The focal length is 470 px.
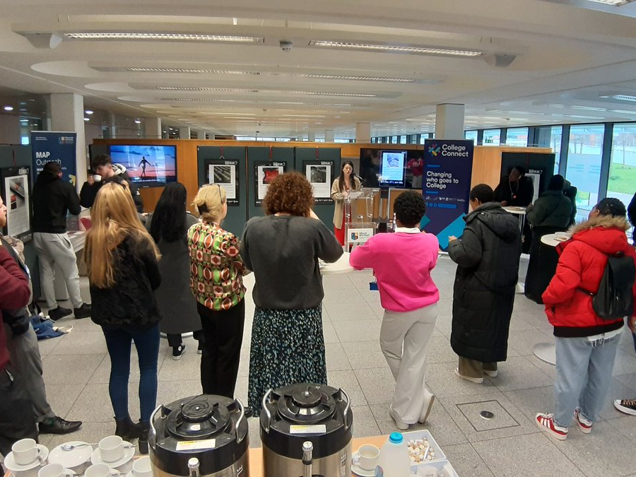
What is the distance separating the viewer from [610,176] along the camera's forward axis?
12.2 meters

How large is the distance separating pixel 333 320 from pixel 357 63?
2.74 metres

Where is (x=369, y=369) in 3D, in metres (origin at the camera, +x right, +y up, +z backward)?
(0.44, -1.13, -4.02)

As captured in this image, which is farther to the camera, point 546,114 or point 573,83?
point 546,114

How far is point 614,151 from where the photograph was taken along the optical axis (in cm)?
1207

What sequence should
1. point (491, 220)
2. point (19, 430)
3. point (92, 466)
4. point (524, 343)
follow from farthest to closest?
point (524, 343) > point (491, 220) > point (19, 430) > point (92, 466)

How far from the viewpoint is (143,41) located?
4.33m

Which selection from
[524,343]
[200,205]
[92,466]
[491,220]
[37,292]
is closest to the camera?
[92,466]

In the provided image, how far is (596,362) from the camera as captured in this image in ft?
9.92

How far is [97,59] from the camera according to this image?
4.58m

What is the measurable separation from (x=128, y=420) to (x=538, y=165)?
759cm

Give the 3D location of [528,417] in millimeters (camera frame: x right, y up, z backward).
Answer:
(1515, -1287, -3328)

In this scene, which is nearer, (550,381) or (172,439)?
(172,439)

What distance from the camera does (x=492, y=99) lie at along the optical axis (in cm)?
768

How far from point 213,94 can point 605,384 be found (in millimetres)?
6926

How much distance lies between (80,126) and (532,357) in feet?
24.4

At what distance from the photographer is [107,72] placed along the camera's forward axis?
5.80 meters

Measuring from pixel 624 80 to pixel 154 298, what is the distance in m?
5.33

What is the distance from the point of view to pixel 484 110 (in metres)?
9.84

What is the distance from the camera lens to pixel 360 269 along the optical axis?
3.13m

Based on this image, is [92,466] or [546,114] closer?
[92,466]

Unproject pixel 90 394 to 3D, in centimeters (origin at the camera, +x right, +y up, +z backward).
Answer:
(-172, -118, -355)

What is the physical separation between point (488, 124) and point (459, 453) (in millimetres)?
13960
